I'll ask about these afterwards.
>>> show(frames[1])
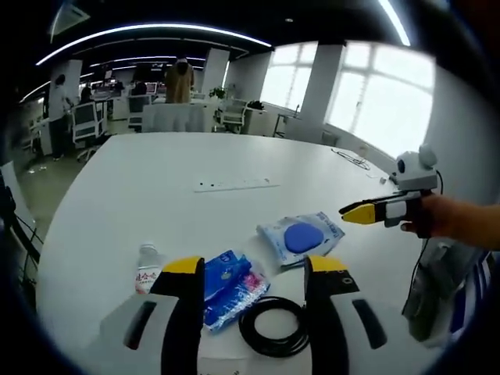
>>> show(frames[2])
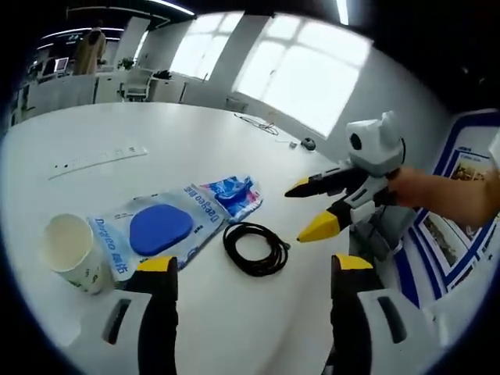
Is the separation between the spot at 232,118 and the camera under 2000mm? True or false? true
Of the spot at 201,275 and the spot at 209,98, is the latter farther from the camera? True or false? true
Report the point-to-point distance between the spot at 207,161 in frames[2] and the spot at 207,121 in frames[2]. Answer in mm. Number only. 456
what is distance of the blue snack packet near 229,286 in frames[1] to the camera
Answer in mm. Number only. 214
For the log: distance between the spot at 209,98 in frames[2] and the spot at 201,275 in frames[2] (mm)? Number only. 3039
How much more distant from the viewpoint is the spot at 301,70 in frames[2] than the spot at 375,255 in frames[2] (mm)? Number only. 552
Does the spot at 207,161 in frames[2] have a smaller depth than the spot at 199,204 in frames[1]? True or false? false
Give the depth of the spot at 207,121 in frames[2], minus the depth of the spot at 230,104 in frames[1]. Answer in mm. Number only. -2192
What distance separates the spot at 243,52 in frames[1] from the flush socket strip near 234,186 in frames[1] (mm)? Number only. 5991
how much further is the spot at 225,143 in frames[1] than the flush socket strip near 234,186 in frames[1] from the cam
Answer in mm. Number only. 349
